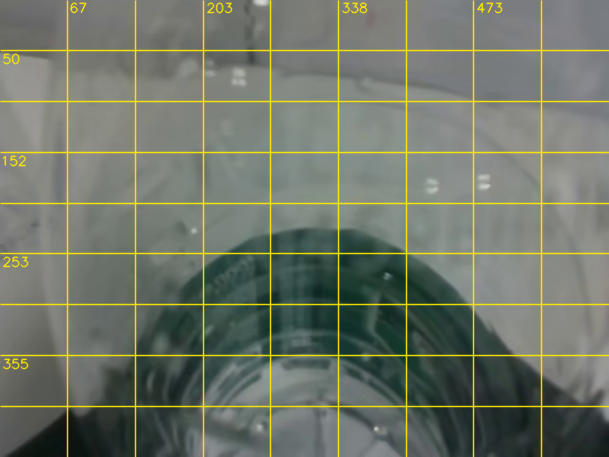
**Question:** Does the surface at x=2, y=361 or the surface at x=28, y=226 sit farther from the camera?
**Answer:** The surface at x=28, y=226.

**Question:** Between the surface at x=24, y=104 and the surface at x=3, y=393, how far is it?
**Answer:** Roughly 15.0 centimetres.

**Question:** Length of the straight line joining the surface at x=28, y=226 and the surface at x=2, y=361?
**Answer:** Roughly 6.8 centimetres.

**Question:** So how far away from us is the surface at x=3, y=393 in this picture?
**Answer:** Roughly 23.5 centimetres.

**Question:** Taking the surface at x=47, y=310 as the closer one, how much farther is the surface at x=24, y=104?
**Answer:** Roughly 4.6 centimetres.

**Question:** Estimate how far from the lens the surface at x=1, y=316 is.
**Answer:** Roughly 25.5 centimetres.

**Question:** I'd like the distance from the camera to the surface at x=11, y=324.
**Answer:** Roughly 25.3 centimetres.

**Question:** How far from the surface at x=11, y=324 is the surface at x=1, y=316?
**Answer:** Roughly 0.6 centimetres.

